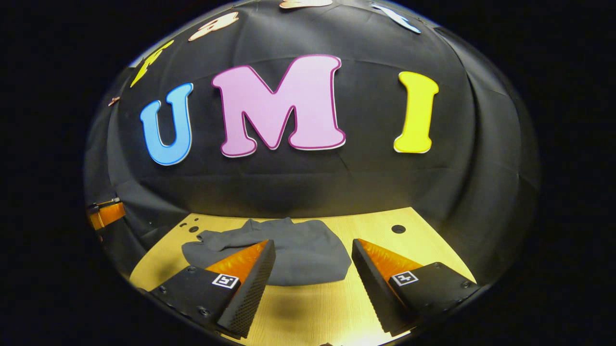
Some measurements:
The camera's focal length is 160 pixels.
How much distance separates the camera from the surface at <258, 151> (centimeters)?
42 centimeters
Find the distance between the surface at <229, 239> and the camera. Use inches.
18 inches
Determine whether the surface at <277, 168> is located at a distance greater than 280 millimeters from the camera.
yep
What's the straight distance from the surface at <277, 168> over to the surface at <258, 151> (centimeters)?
8 centimeters
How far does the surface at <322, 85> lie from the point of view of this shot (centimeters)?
34 centimeters
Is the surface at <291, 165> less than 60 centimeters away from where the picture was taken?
yep
